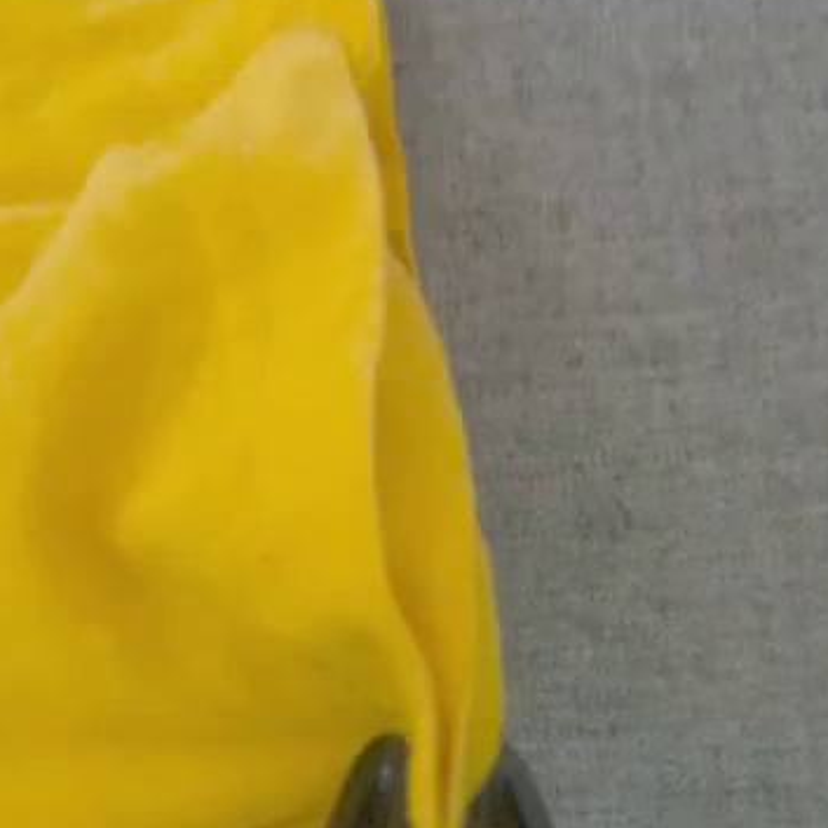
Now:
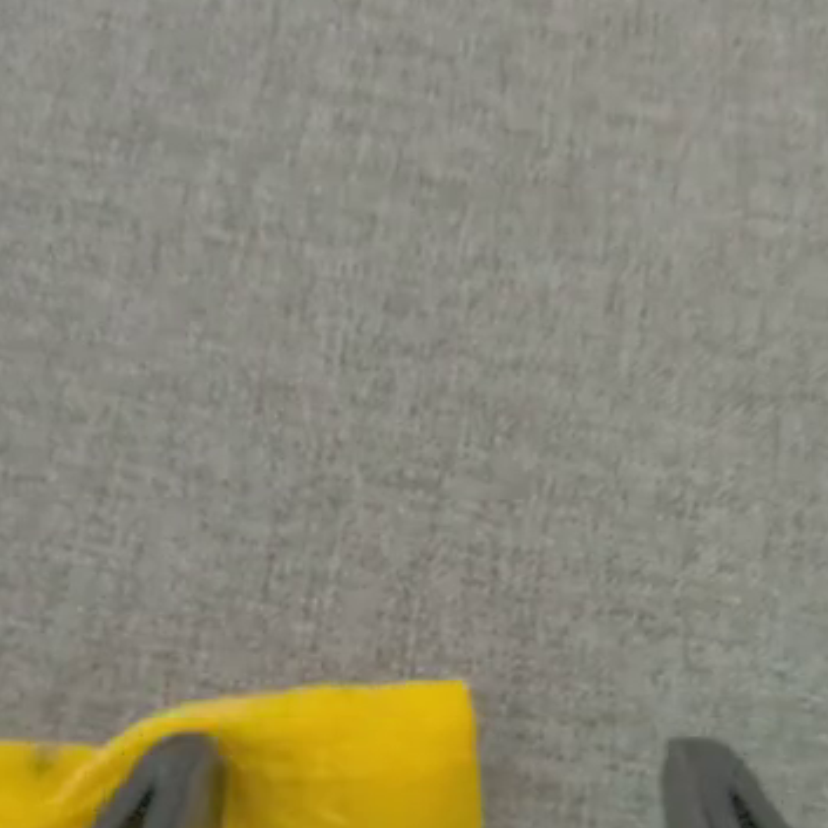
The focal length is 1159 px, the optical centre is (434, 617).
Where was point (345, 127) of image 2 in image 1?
out of view
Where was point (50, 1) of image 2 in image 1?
out of view
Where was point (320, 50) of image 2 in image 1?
out of view
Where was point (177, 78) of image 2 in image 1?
out of view
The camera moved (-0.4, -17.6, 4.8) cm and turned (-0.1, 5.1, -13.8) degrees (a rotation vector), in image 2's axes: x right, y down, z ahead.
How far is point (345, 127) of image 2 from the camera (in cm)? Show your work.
In image 1: out of view, so can't triangulate
Depth ≈ 13.5 cm
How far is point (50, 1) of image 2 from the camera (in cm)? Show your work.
In image 1: out of view, so can't triangulate
Depth ≈ 13.5 cm
